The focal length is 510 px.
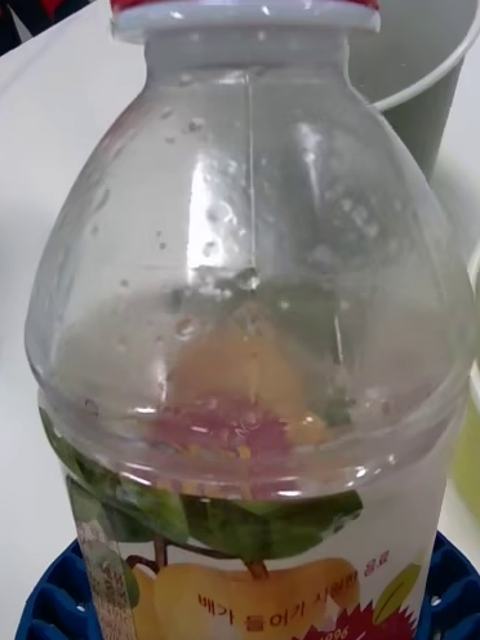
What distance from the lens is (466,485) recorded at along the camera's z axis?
388 mm

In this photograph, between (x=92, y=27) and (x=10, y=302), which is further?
(x=92, y=27)

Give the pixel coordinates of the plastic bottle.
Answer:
(256,367)

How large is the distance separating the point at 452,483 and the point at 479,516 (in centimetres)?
3.2

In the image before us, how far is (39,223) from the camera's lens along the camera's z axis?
0.625 metres

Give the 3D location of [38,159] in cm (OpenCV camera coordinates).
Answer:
(-26.3, -20.8, 68.2)

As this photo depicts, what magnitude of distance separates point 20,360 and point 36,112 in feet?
1.272

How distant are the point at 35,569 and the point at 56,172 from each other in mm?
473

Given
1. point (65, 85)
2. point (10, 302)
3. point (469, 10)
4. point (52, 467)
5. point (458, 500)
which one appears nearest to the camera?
point (469, 10)

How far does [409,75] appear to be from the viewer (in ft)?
1.390

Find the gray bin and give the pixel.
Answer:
[423,63]

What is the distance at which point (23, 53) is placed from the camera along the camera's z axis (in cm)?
80.8

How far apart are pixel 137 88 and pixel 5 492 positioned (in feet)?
1.795

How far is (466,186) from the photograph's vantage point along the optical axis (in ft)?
1.738

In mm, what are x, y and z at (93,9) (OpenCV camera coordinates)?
(-229, -486, 833)

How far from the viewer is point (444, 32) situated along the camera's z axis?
1.196 ft

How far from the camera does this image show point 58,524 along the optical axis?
1.433ft

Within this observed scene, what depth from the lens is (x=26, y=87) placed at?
0.762 m
